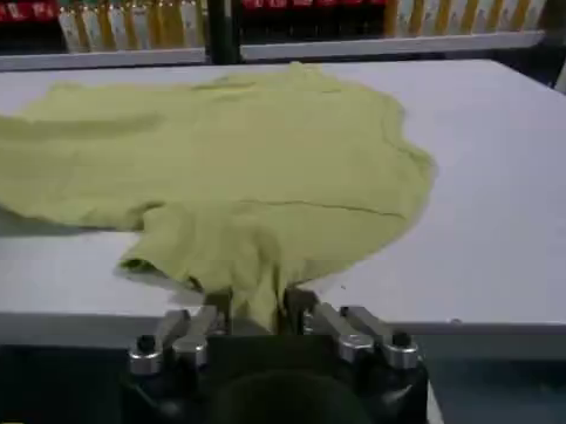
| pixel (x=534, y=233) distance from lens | 33.2 cm |
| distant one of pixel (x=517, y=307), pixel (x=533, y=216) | pixel (x=533, y=216) |
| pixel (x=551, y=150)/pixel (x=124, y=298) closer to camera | pixel (x=124, y=298) |
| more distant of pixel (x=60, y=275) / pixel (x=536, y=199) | pixel (x=536, y=199) |
